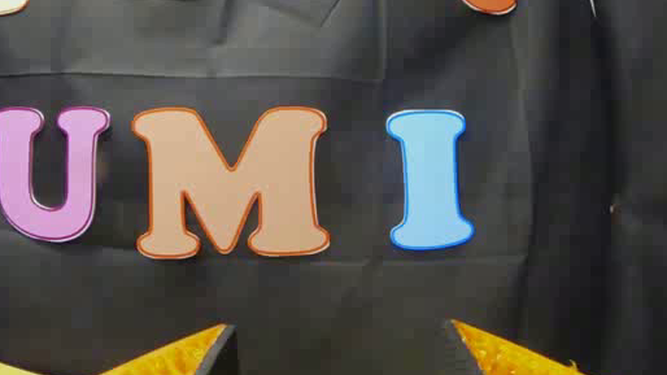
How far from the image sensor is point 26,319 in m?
0.688

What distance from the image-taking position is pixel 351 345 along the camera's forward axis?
0.769 metres

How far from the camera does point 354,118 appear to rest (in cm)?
83.2

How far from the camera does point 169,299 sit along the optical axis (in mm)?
745

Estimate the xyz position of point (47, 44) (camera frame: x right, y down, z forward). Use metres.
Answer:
(-0.651, -0.361, 0.762)

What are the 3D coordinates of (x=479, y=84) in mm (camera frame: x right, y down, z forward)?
(321, -254, 877)

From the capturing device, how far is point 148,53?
0.801 m

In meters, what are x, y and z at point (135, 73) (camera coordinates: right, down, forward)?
(-0.410, -0.266, 0.792)

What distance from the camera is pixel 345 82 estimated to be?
2.748 feet

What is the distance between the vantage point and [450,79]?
0.872m

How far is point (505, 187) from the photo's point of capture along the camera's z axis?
84.4 cm

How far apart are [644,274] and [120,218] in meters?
1.132

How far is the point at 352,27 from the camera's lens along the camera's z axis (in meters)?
0.855

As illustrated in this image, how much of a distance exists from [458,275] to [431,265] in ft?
0.211

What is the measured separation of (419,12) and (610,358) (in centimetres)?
104.5

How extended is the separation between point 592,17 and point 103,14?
4.136 feet

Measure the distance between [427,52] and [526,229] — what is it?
0.479m

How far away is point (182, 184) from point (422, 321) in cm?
54.9
